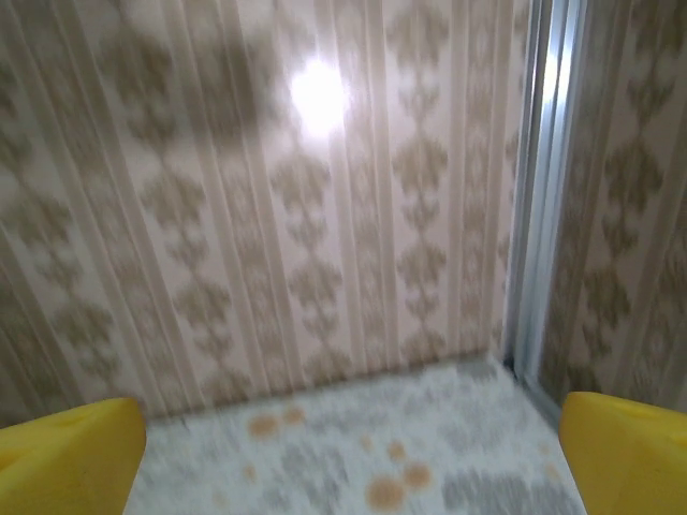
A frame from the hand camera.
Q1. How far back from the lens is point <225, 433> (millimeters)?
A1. about 533 mm

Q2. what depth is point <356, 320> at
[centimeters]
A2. about 57.3 cm

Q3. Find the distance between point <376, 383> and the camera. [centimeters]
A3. about 59.0 cm

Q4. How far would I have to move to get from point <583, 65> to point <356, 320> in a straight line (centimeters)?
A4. about 39.4 cm

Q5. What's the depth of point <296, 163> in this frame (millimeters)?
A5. about 470 mm

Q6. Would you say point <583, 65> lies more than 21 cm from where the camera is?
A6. yes

